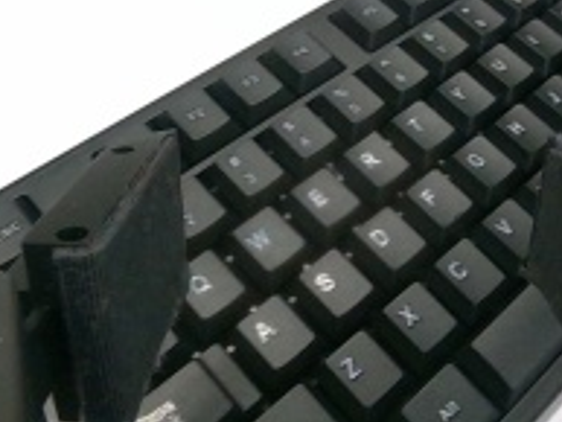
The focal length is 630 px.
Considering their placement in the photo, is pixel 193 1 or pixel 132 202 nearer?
pixel 132 202

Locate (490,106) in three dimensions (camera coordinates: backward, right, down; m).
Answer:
(-0.181, 0.061, -0.030)

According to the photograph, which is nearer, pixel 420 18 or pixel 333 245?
pixel 333 245

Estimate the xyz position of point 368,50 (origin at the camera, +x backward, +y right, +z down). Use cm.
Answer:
(-19.3, 2.7, -4.9)

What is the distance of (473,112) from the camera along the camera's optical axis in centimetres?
17.8

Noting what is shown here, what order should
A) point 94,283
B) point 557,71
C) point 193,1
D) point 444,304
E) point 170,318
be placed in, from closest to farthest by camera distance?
point 94,283 < point 170,318 < point 444,304 < point 557,71 < point 193,1

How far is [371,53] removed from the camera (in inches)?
7.60

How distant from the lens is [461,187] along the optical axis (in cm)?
17.1

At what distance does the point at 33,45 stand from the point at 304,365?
138 mm

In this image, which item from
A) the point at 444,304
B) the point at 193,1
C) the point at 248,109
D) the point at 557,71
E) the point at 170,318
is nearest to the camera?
the point at 170,318

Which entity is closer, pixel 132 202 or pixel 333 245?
pixel 132 202

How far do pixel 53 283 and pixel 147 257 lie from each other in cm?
1.7

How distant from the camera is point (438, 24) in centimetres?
19.5

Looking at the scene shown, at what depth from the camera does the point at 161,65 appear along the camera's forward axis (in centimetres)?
20.7

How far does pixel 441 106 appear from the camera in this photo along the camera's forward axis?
18.3cm

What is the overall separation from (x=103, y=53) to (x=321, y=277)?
11.1cm

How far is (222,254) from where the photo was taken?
15.5cm

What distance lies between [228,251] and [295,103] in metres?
0.052

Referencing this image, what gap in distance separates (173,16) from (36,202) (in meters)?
0.092

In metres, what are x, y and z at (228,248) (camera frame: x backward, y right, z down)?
(-0.155, -0.012, 0.009)

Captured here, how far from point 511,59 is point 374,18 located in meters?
0.043

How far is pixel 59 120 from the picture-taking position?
0.193 m

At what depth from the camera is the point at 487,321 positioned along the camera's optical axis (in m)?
0.151
